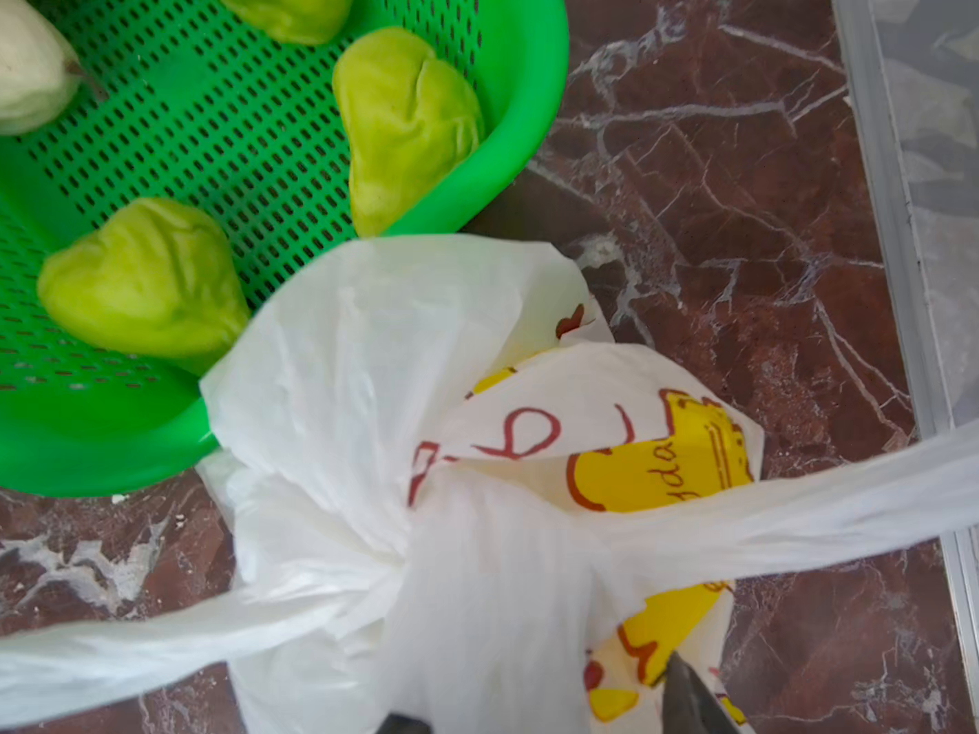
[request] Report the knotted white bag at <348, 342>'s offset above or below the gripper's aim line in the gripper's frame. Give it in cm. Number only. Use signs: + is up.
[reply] 5.6
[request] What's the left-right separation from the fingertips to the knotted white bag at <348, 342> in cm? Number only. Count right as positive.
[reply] -4.5
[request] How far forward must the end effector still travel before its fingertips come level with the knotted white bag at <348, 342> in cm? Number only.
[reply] 3.5
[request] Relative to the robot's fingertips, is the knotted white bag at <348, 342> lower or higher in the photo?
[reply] higher
